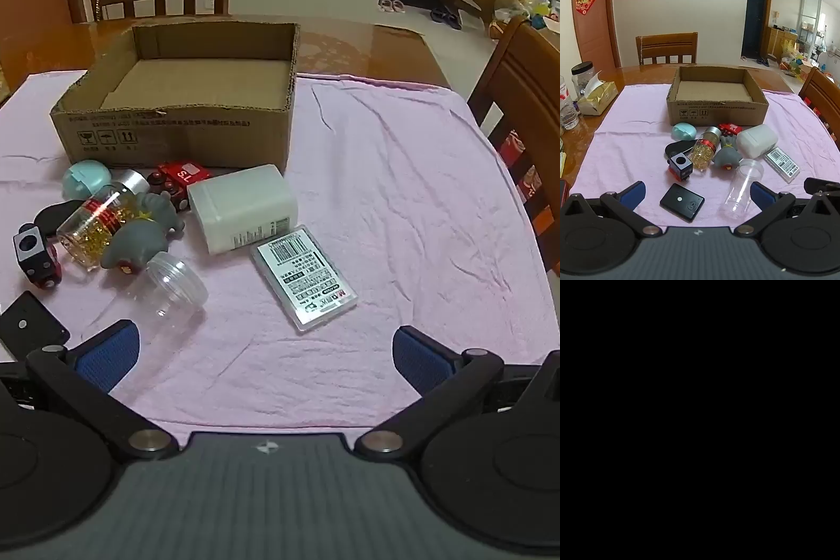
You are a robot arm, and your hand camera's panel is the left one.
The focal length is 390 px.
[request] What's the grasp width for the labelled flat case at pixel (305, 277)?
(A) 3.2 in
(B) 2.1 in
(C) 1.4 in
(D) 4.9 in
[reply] (B)
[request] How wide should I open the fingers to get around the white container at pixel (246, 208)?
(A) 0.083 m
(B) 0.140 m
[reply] (A)
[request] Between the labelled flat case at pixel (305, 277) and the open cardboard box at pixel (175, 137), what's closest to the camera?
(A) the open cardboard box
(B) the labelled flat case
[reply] (B)
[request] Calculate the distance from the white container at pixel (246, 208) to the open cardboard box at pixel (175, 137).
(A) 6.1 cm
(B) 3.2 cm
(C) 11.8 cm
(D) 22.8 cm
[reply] (C)
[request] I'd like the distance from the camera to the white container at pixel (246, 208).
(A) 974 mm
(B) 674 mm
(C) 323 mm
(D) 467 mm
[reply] (C)
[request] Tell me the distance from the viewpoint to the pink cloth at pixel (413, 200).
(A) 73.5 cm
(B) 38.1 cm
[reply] (B)
